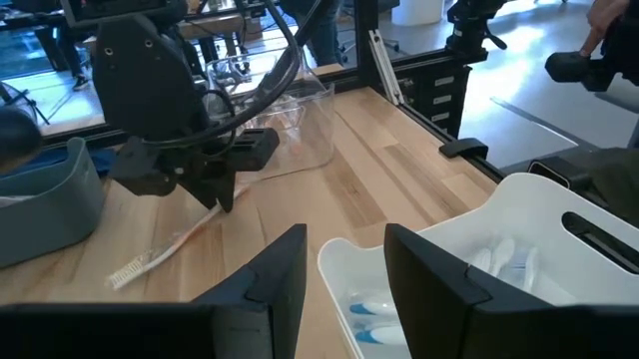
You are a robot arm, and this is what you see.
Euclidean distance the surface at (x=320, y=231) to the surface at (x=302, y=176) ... 4 inches
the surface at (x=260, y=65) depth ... 24 inches
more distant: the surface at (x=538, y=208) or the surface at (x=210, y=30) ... the surface at (x=210, y=30)
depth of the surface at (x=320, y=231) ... 14 inches
